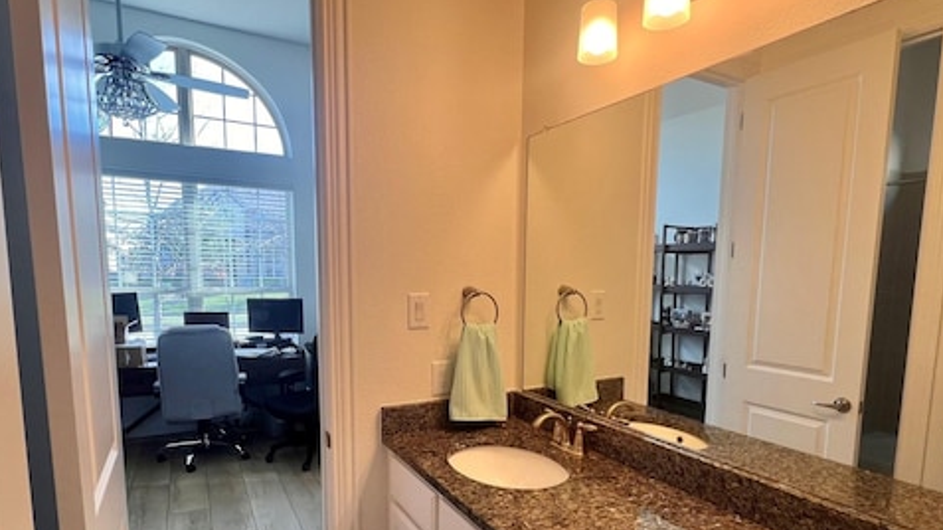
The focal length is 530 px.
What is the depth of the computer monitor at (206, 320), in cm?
433.6
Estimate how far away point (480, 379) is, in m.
1.77
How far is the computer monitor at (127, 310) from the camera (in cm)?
411.7
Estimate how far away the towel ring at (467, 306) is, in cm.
183.8
